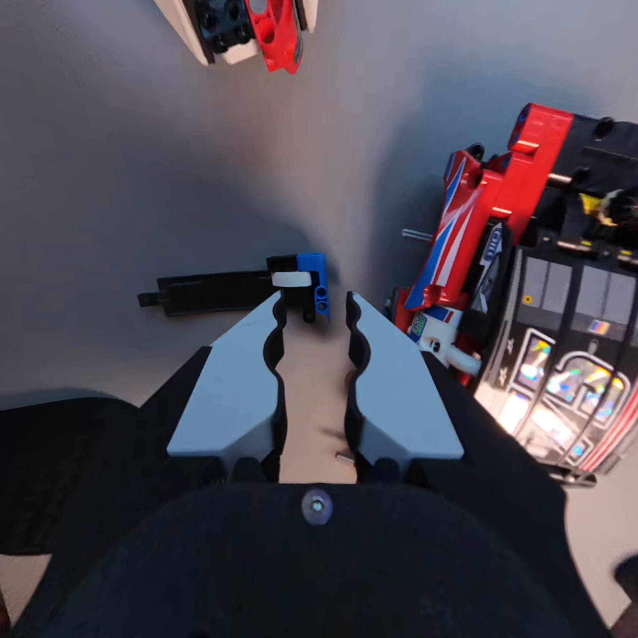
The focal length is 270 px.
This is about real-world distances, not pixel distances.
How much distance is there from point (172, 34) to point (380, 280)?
0.536 ft

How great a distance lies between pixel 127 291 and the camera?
0.561 feet

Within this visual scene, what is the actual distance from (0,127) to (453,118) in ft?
0.796

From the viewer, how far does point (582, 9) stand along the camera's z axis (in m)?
0.125

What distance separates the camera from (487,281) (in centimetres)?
10.6

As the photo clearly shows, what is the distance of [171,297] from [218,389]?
0.111 meters

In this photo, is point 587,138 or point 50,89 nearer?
point 587,138

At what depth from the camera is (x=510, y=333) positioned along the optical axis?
0.100 m

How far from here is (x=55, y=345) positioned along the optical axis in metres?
0.183

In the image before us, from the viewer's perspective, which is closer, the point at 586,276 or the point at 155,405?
the point at 155,405

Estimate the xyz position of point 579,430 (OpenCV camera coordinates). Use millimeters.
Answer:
(106, 45, 109)

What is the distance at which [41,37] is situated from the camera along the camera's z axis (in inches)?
5.25

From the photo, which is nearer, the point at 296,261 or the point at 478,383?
the point at 478,383

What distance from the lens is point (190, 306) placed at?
16.7cm

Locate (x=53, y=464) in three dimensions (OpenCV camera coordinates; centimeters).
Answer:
(-18.5, 10.1, 18.7)

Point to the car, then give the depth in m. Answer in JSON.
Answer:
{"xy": [517, 276], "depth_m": 0.099}

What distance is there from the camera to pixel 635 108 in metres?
0.135

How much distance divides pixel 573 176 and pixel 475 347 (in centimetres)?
7.5
